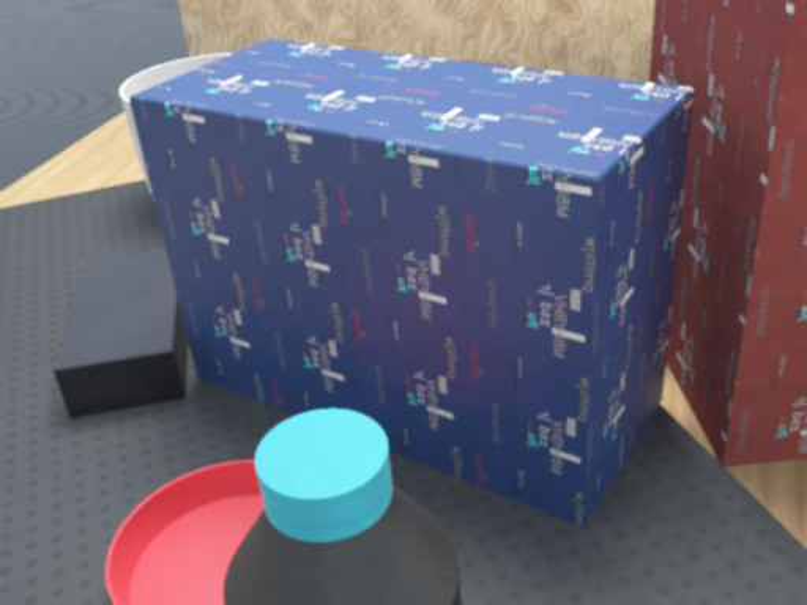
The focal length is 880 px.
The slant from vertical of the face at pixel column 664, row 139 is 0°.
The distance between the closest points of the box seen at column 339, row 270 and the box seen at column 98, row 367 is 0.5 centimeters.
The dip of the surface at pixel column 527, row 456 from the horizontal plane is 90°.
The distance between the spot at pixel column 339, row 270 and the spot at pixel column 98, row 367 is 14.3 centimeters.
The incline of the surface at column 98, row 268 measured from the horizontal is 0°.
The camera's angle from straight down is 58°.
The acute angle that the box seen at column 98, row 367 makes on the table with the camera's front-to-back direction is 8°.
